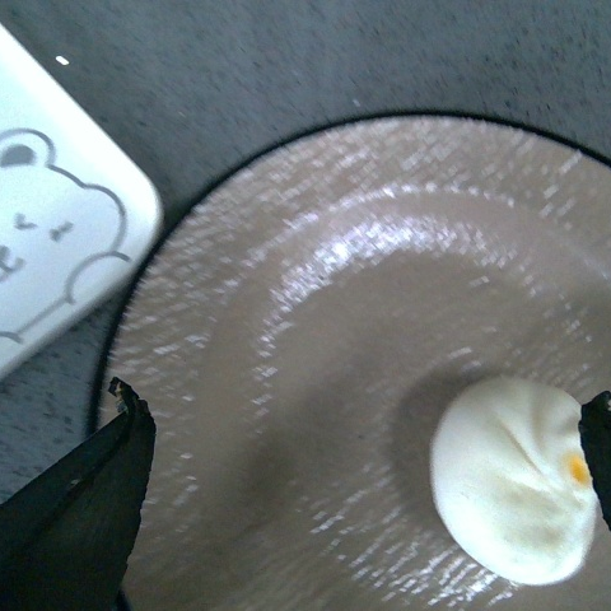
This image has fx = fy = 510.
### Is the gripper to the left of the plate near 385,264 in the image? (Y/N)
Y.

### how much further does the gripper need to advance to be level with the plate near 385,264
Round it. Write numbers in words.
Four inches.

